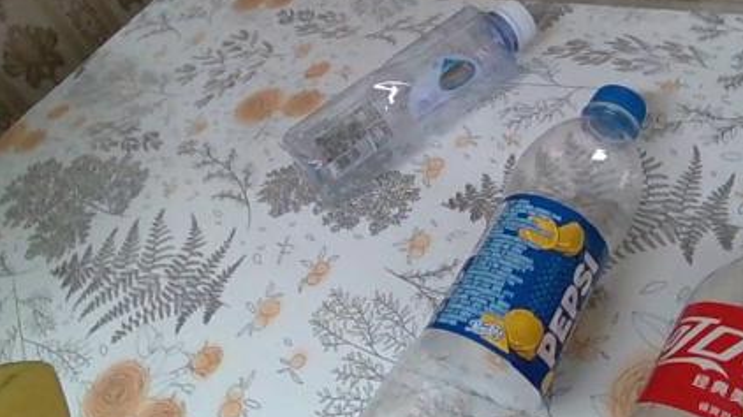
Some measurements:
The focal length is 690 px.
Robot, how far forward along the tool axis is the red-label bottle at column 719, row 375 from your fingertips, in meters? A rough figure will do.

Approximately 0.10 m.

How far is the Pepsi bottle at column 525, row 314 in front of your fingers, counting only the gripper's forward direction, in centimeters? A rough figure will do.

Approximately 15 cm.

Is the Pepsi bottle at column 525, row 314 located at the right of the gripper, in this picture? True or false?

True.

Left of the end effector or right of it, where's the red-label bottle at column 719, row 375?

Right.

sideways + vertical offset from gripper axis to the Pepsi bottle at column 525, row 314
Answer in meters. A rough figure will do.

0.05 m to the right, 0.12 m down.

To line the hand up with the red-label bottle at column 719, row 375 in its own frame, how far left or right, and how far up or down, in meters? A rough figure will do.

0.11 m to the right, 0.10 m down.

